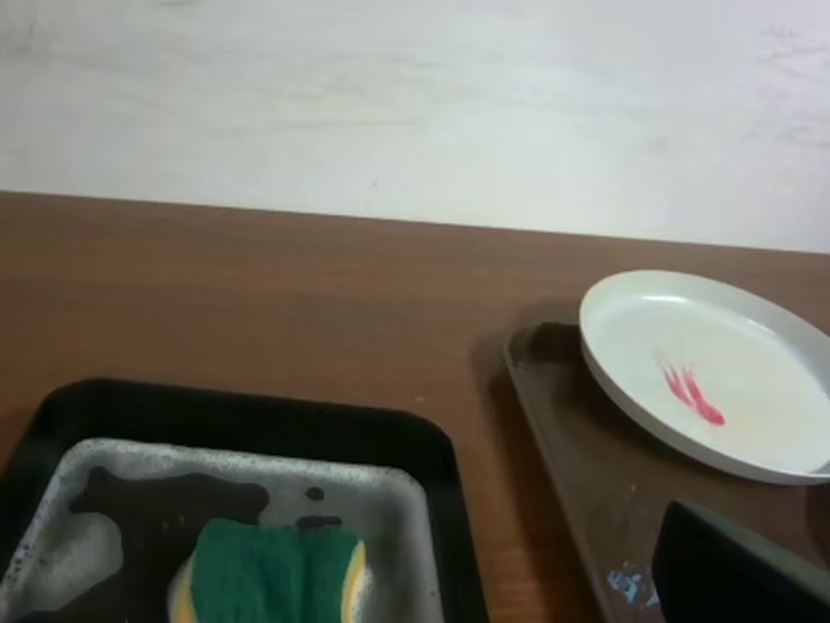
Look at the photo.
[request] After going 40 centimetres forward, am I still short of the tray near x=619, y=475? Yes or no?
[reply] No
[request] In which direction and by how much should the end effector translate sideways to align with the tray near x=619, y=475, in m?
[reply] Right: 0.161 metres
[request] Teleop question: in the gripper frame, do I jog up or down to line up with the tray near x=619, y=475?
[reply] Down
